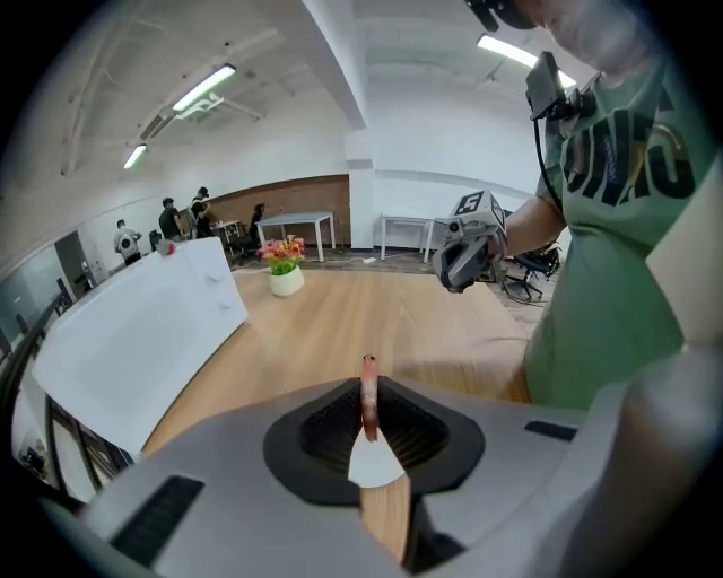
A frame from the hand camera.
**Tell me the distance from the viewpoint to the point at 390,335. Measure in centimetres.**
approximately 41 centimetres

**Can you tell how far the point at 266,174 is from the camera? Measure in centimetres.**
approximately 266 centimetres

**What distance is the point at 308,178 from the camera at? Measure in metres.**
approximately 2.77 metres

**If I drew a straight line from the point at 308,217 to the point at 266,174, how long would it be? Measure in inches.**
approximately 55 inches

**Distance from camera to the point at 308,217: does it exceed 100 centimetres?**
yep

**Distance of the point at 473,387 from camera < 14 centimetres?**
nope

